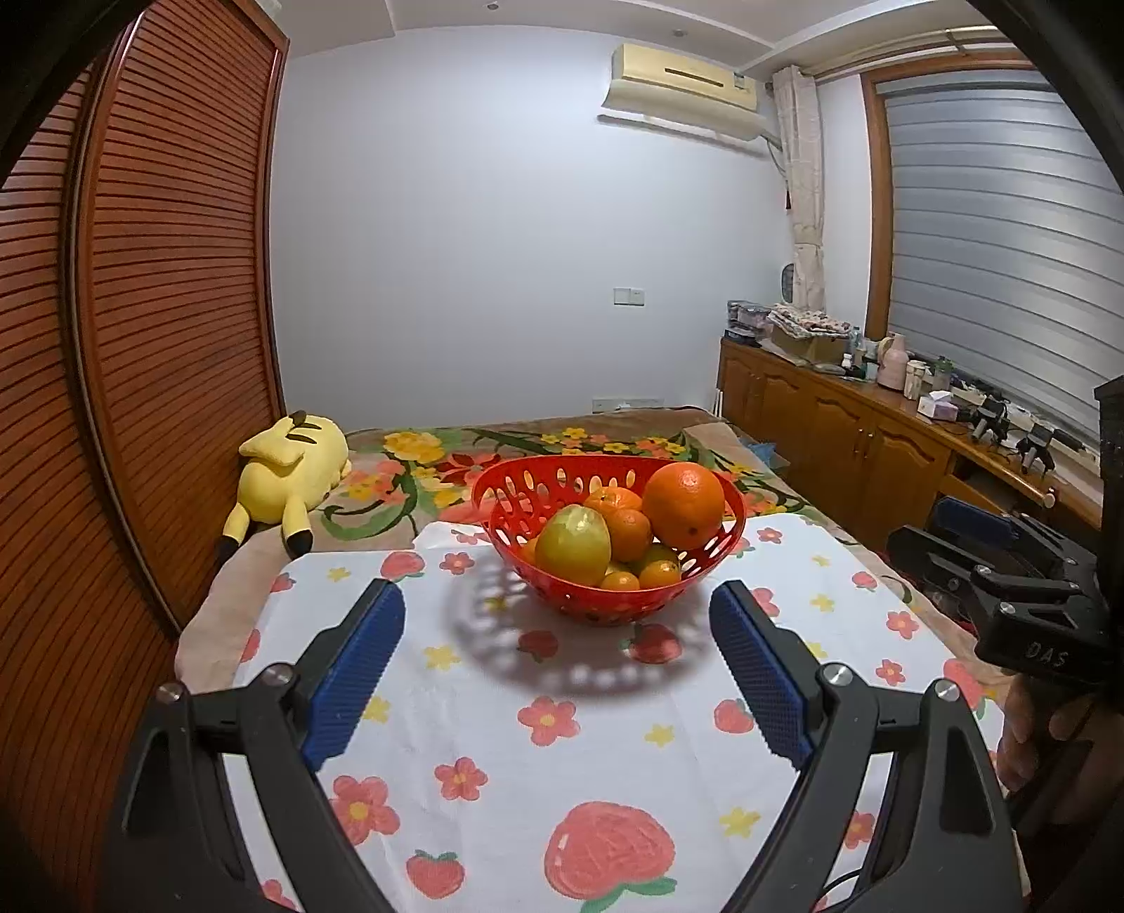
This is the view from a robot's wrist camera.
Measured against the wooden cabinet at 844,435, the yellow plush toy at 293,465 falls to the left in the image.
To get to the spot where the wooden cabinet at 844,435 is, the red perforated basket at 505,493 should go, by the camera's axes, 46.6 inches to the right, 6.0 inches up and 39.8 inches forward.
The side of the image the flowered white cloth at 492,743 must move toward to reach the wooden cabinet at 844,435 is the right.
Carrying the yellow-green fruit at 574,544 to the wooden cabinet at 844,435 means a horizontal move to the right in the frame.
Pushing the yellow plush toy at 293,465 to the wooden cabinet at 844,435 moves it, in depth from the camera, farther
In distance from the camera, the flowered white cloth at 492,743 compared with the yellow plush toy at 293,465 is closer.
